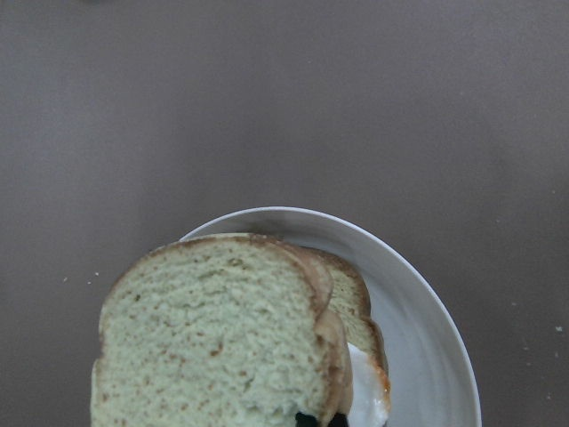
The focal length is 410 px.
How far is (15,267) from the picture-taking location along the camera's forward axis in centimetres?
31.9

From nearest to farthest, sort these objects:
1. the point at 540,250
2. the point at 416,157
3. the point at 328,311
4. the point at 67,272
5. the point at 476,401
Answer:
the point at 328,311 < the point at 476,401 < the point at 540,250 < the point at 416,157 < the point at 67,272

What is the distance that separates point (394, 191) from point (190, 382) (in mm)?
149

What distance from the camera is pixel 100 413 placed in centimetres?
15.3

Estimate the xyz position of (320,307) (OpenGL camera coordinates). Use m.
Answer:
(0.012, -0.032, -0.139)

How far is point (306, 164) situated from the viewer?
25.3 cm

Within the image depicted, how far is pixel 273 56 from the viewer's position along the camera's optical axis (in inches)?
10.58

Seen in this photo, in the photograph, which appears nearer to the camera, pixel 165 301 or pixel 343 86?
pixel 165 301

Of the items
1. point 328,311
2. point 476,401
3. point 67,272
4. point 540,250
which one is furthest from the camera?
point 67,272

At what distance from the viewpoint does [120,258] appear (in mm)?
288

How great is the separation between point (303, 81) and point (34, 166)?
225 millimetres

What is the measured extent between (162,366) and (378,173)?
15.5cm

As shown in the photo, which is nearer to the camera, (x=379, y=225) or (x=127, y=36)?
(x=379, y=225)

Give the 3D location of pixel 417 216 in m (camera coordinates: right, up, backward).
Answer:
(0.073, -0.002, -0.228)

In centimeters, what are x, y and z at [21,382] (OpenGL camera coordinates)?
(-19.6, -12.7, -30.3)

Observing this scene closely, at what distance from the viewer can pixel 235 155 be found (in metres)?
0.269

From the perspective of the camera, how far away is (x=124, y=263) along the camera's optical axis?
287mm

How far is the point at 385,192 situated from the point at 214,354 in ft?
0.453

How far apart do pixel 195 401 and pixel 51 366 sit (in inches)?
8.42

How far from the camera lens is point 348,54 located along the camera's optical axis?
0.252m

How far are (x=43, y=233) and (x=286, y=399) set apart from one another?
10.40 inches

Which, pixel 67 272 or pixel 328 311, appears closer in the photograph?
pixel 328 311

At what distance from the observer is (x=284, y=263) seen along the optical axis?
143 mm
